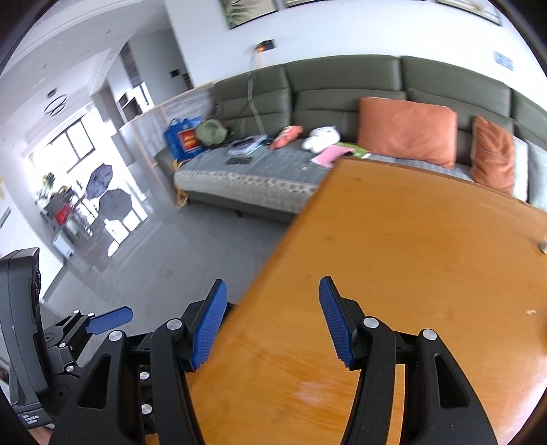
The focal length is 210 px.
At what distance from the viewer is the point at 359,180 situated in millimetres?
406

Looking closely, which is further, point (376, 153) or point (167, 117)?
point (167, 117)

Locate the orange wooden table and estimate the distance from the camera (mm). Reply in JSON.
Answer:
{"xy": [410, 256], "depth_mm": 257}

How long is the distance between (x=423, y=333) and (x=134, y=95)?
13.425 feet

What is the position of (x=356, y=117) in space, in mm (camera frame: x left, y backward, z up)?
(-468, -1003, 639)

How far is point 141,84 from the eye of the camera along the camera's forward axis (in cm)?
221.0

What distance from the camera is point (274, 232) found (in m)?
1.336

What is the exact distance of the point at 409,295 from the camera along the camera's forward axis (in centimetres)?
21.9

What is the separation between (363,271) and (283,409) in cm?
20.3

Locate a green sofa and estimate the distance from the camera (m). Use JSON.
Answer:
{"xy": [341, 89], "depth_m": 1.023}

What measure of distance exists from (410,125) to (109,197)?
4469mm

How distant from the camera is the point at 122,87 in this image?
234.2 cm

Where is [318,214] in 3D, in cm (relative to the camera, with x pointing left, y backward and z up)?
(-7.9, -36.4, 2.8)

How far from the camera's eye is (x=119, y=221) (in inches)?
86.32

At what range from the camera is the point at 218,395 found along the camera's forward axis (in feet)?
0.612

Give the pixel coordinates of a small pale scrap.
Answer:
(543, 245)

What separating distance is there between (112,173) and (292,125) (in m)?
3.995

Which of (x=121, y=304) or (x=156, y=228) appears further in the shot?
(x=156, y=228)

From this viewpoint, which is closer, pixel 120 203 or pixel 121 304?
pixel 121 304

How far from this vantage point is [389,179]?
1.267 feet
